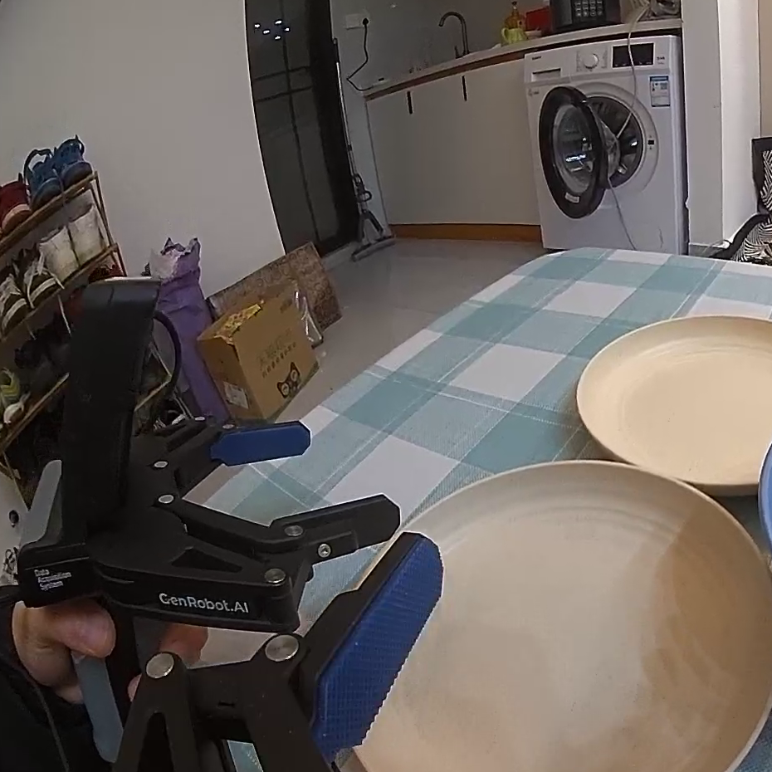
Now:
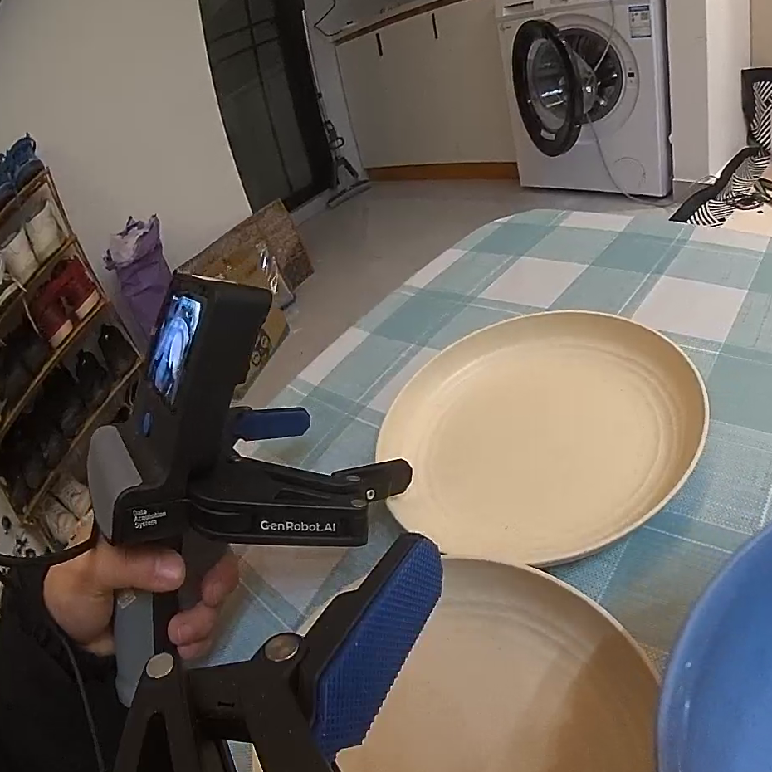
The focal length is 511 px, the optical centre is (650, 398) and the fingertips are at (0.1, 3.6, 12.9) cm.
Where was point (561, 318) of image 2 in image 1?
[618, 327]
